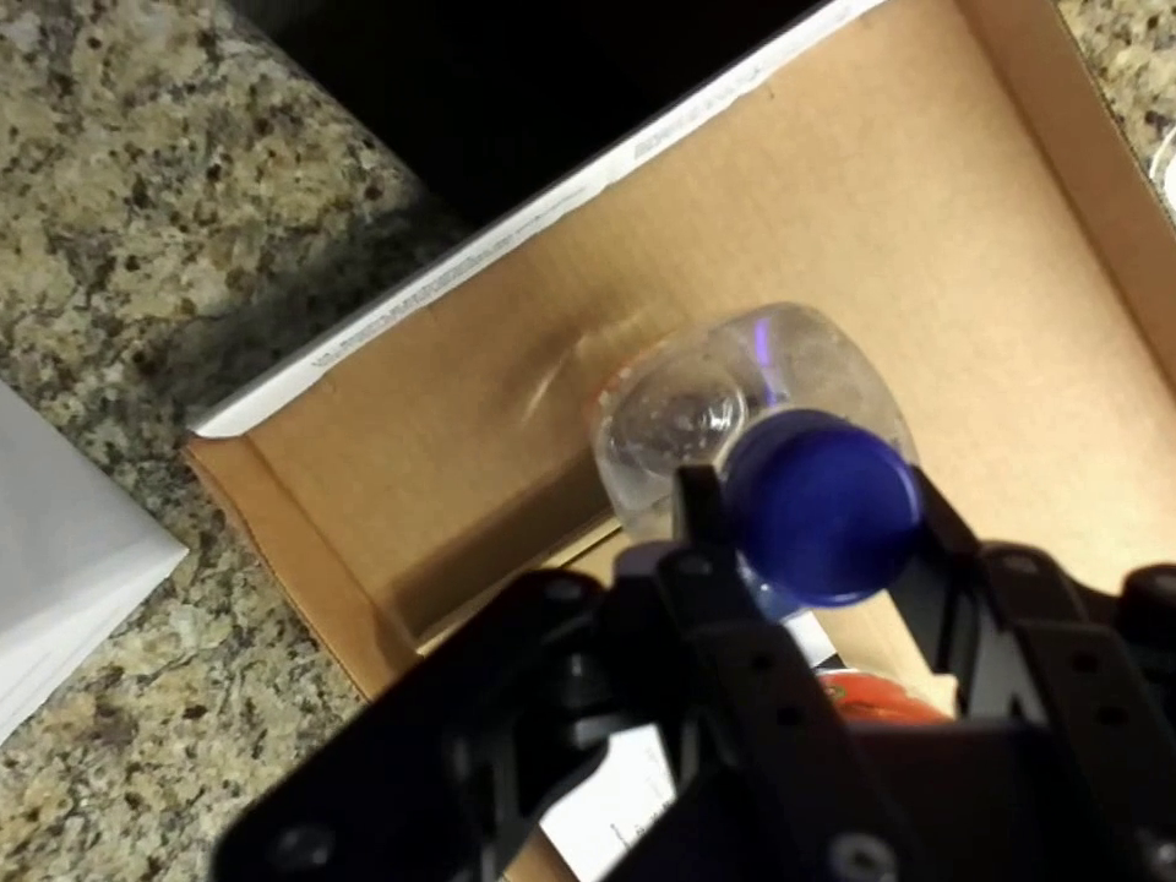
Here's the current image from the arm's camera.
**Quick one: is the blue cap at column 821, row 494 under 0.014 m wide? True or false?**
false

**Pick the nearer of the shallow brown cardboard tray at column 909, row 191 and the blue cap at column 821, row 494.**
the blue cap

